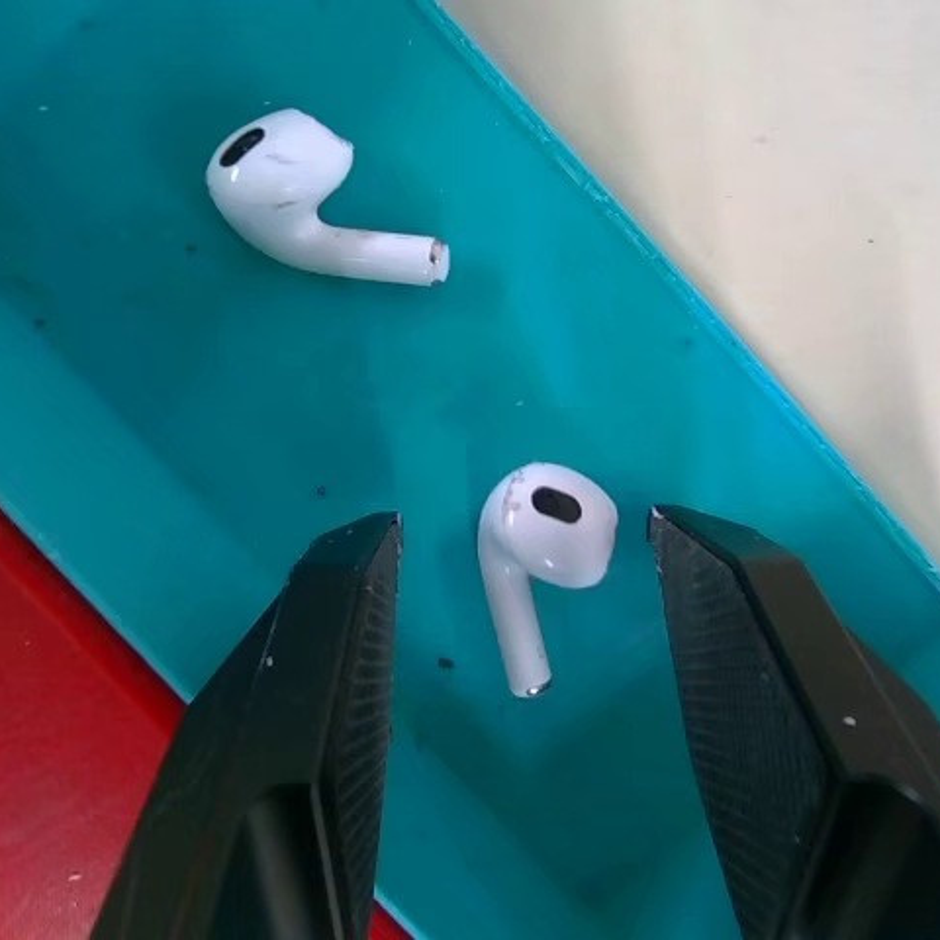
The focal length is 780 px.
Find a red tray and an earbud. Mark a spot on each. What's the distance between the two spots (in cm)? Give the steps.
Red tray: at (24, 837), depth ≈ 12.1 cm
Earbud: at (547, 519), depth ≈ 10.2 cm
Gap across the image ≈ 9.6 cm
Depth gap = 12.1 - 10.2 = 1.9 cm
Total distance = √(gap across the image² + depth gap²) = √(9.6² + 1.9²) = 9.8 cm
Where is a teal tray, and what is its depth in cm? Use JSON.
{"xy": [177, 406], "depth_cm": 11.4}
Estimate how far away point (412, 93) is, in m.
0.110
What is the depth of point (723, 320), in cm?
11.2
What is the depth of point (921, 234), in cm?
11.5
